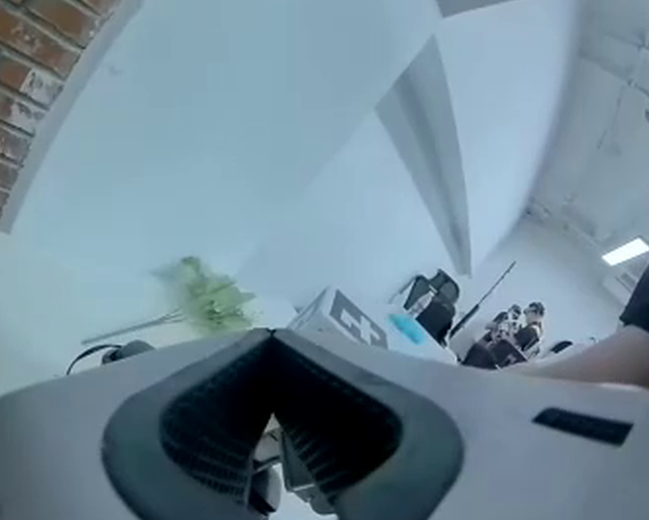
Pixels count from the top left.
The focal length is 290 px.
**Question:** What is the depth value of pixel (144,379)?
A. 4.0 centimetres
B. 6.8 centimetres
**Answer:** B

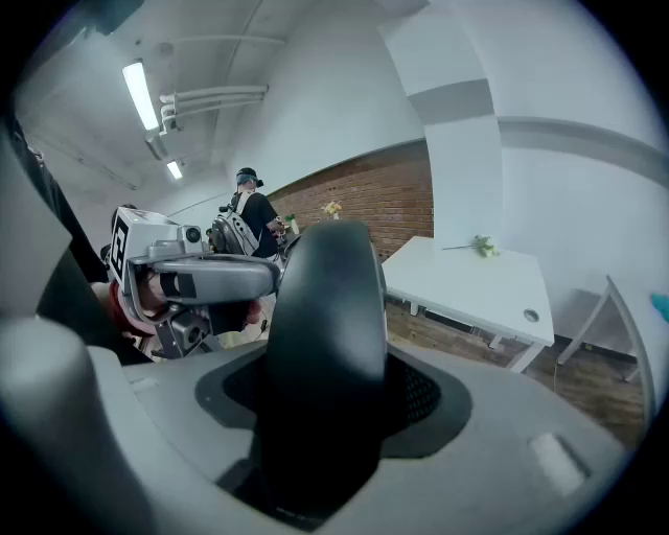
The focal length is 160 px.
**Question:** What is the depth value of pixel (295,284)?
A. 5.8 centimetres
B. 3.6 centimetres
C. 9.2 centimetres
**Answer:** C

